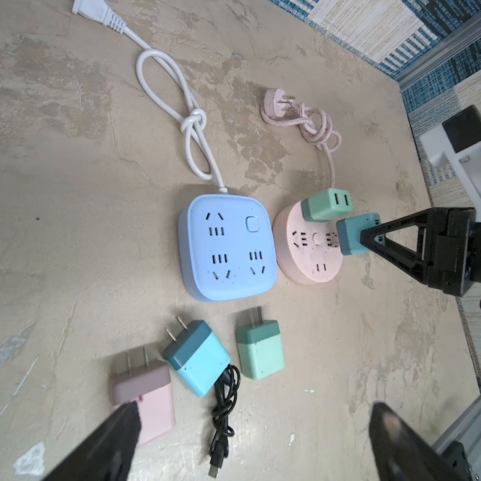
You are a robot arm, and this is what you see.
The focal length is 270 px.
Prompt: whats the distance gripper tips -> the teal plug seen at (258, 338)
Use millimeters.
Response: Around 175 millimeters, I'd say.

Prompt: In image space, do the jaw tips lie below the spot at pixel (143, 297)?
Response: Yes.

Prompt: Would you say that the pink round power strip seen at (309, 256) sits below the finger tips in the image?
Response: No.

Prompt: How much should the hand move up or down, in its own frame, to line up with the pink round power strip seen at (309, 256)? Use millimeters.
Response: It's 81 millimeters down.

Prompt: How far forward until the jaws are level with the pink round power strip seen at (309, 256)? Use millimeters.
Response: 216 millimeters in the pointing direction.

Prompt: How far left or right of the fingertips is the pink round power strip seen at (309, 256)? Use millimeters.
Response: Best guess: 68 millimeters to the right.

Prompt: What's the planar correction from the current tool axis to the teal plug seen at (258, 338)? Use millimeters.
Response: Go 5 millimeters to the right and 116 millimeters down.

